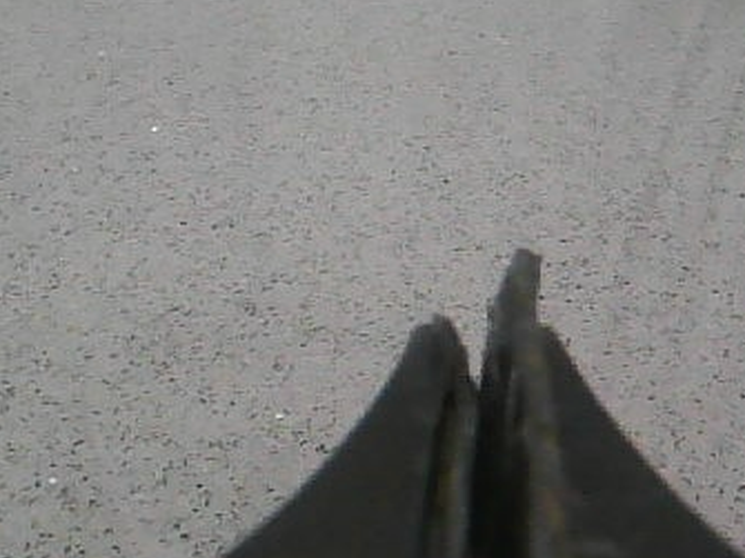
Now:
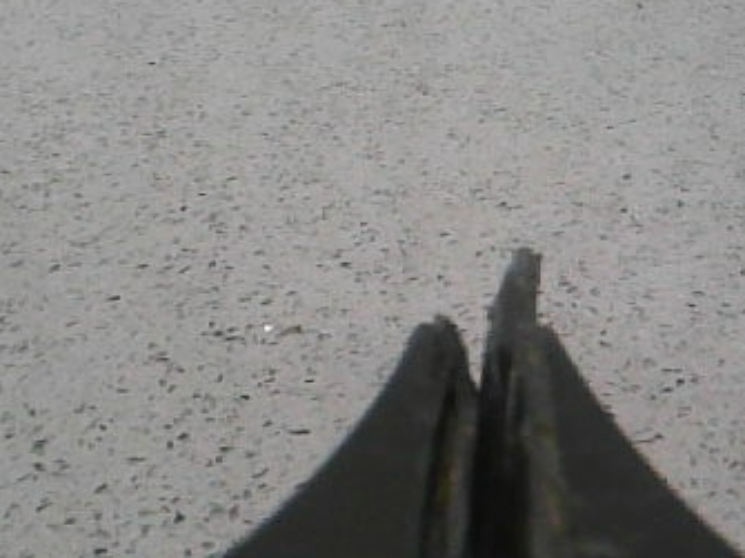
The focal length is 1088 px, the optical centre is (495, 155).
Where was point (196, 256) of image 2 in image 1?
[48, 533]
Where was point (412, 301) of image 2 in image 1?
out of view
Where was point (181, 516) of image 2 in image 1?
out of view
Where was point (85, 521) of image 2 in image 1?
out of view
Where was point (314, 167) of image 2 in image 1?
[150, 413]
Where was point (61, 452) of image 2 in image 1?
out of view
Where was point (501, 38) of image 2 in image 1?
[318, 229]
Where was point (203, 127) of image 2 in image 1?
[46, 372]
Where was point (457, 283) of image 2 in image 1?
hidden
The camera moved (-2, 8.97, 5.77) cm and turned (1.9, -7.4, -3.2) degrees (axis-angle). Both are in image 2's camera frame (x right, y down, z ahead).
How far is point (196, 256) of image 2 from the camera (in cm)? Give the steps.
Match in image 1: (48, 533)
Lens distortion: small
Without the rotation = (48, 533) rotated by (-1.9, 7.4, 3.2) degrees = (180, 535)
Disparity in y = 535 - 256 = 279 px
Pixels from centre = 535 - 155 = 380 px
Depth = (focal length · move down - pixels from centre · move ahead) / disparity = (1088 · 8.97 - 380 · 5.77) / 279 = (9759.36 - 2192.6) / 279 = 7566.76 / 279 = 27.1 cm
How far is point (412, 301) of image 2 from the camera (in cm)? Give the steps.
Match in image 1: out of view, so can't triangulate
Depth by eye ≈ 26.2 cm
